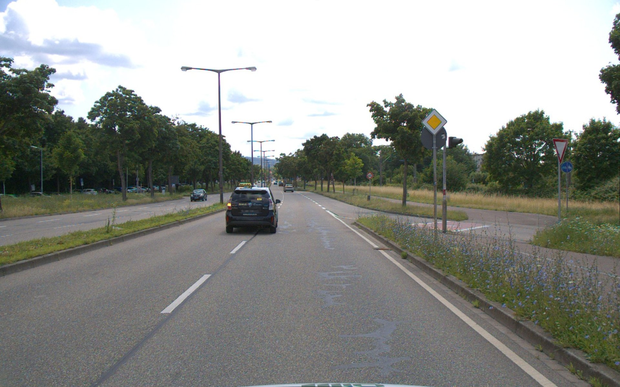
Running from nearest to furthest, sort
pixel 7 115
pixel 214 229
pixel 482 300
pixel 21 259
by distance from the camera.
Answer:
pixel 482 300 → pixel 21 259 → pixel 214 229 → pixel 7 115

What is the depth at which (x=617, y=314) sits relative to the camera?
15.9ft

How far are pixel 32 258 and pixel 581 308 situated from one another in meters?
9.57

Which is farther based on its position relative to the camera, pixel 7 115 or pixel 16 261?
pixel 7 115

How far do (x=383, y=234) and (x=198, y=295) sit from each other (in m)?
9.82

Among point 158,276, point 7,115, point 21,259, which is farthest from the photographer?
point 7,115

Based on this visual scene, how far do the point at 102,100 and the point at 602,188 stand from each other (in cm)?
5529

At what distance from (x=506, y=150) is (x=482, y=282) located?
6389 cm

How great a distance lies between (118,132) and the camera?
5641 cm

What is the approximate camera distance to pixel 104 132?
185 feet

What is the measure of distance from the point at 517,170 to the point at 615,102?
45.8 meters

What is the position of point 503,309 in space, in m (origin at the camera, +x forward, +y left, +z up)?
(6.38, -2.31, -1.39)

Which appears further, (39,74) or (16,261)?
(39,74)

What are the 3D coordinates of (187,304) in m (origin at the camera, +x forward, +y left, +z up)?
(7.17, 1.76, -1.50)

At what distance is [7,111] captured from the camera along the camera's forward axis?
31.8 meters

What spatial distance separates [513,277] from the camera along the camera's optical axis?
6.18 metres

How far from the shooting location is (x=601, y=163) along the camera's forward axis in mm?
60360

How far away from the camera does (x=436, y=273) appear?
9.55 m

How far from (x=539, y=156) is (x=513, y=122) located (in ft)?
20.8

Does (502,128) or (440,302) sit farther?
(502,128)

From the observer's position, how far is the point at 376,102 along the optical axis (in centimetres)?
3987

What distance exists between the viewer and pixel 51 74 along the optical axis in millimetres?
33099

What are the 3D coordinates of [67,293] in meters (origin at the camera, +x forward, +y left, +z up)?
(7.77, 3.68, -1.46)
